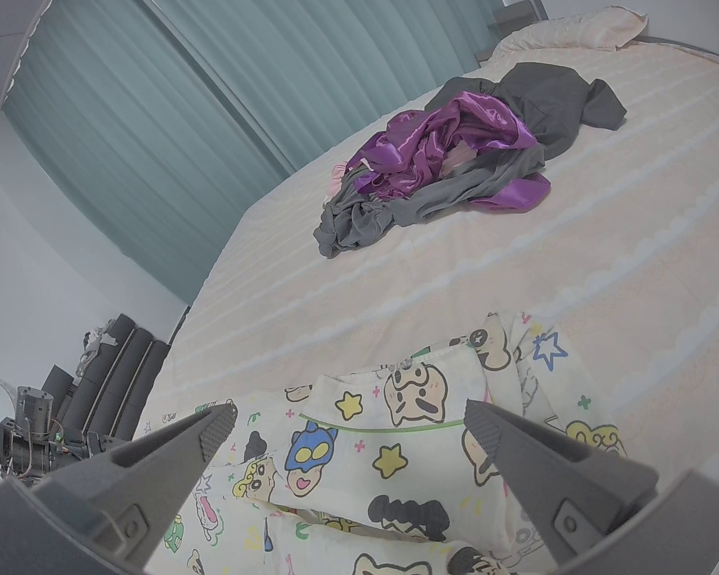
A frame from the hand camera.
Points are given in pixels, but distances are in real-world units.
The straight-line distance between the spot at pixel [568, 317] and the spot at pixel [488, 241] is 4.3 in.
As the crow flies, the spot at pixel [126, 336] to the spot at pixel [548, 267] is 90.3 in.
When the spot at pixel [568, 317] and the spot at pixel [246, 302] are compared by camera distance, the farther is the spot at pixel [246, 302].
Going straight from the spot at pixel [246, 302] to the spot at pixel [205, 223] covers 61.3 in.
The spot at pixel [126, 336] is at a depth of 54.0 in.
